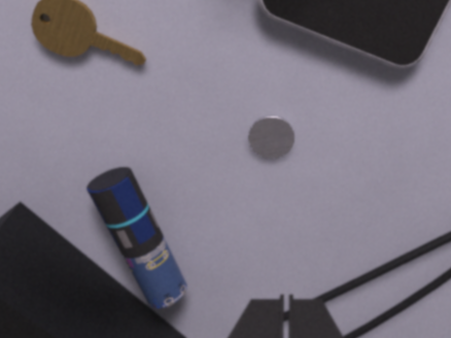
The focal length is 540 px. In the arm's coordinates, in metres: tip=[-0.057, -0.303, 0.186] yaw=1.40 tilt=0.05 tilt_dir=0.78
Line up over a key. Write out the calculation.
Key: at (74, 29)
Where the gripper would land: (276, 82)
Offset right in the image ~ -0.081 m
Offset up in the image ~ 0.023 m
Image right, in the arm's axes = (cos(yaw), sin(yaw)) = (cos(1.40), sin(1.40)) = (0.170, 0.985)
Image up, in the arm's axes = (-sin(yaw), cos(yaw)) = (-0.985, 0.170)
Move = offset right * image right + offset up * image up = -0.081 * (0.170, 0.985) + 0.023 * (-0.985, 0.170) = (-0.036, -0.076) m
Goal = tip + move = (-0.057, -0.303) + (-0.036, -0.076) = (-0.093, -0.379) m
Distance to move = sqrt((-0.036)**2 + (-0.076)**2) = 0.084 m
Lined up before moving (within 0.02 m)? 0.084 >= 0.02, so no
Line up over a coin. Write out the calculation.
Coin: at (271, 136)
Where the gripper would land: (276, 82)
Offset right in the image ~ -0.003 m
Offset up in the image ~ -0.025 m
Image right, in the arm's axes = (cos(yaw), sin(yaw)) = (cos(1.40), sin(1.40)) = (0.170, 0.985)
Image up, in the arm's axes = (-sin(yaw), cos(yaw)) = (-0.985, 0.170)
Move = offset right * image right + offset up * image up = -0.003 * (0.170, 0.985) + (-0.025) * (-0.985, 0.170) = (0.024, -0.007) m
Goal = tip + move = (-0.057, -0.303) + (0.024, -0.007) = (-0.033, -0.310) m
Distance to move = sqrt(0.024**2 + (-0.007)**2) = 0.025 m
Lined up before moving (within 0.02 m)? 0.025 >= 0.02, so no
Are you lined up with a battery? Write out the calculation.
Battery: at (137, 236)
Where the gripper would land: (276, 82)
Offset right in the image ~ -0.064 m
Offset up in the image ~ -0.067 m
Image right, in the arm's axes = (cos(yaw), sin(yaw)) = (cos(1.40), sin(1.40)) = (0.170, 0.985)
Image up, in the arm's axes = (-sin(yaw), cos(yaw)) = (-0.985, 0.170)
Move = offset right * image right + offset up * image up = -0.064 * (0.170, 0.985) + (-0.067) * (-0.985, 0.170) = (0.055, -0.074) m
Goal = tip + move = (-0.057, -0.303) + (0.055, -0.074) = (-0.002, -0.377) m
Distance to move = sqrt(0.055**2 + (-0.074)**2) = 0.092 m
Lined up (within 0.02 m)? 0.092 >= 0.02, so no
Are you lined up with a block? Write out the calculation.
Block: at (67, 328)
Where the gripper would land: (276, 82)
Offset right in the image ~ -0.092 m
Offset up in the image ~ -0.098 m
Image right, in the arm's axes = (cos(yaw), sin(yaw)) = (cos(1.40), sin(1.40)) = (0.170, 0.985)
Image up, in the arm's axes = (-sin(yaw), cos(yaw)) = (-0.985, 0.170)
Move = offset right * image right + offset up * image up = -0.092 * (0.170, 0.985) + (-0.098) * (-0.985, 0.170) = (0.081, -0.107) m
Goal = tip + move = (-0.057, -0.303) + (0.081, -0.107) = (0.024, -0.410) m
Distance to move = sqrt(0.081**2 + (-0.107)**2) = 0.134 m
Lined up (within 0.02 m)? 0.134 >= 0.02, so no
